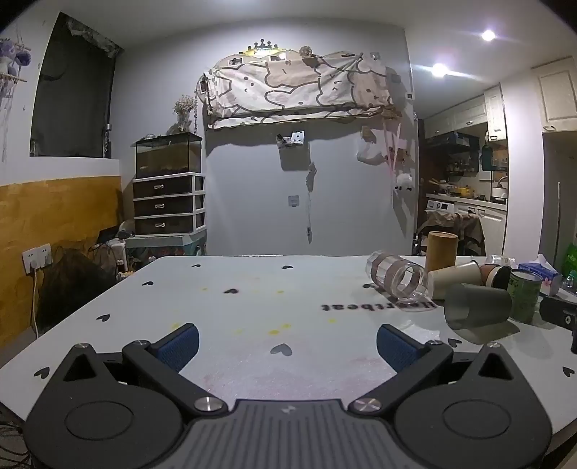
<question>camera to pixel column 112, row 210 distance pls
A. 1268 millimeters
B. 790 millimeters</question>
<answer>A</answer>
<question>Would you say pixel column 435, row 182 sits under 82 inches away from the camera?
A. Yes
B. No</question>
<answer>B</answer>
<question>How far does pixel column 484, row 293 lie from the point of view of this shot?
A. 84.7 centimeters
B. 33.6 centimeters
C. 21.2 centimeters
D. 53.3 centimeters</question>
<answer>B</answer>
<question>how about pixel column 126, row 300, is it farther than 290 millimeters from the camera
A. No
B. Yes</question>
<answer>B</answer>
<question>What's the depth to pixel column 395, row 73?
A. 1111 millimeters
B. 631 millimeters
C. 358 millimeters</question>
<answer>A</answer>
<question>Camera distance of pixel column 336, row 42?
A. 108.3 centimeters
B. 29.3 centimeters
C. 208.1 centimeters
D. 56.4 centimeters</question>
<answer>A</answer>
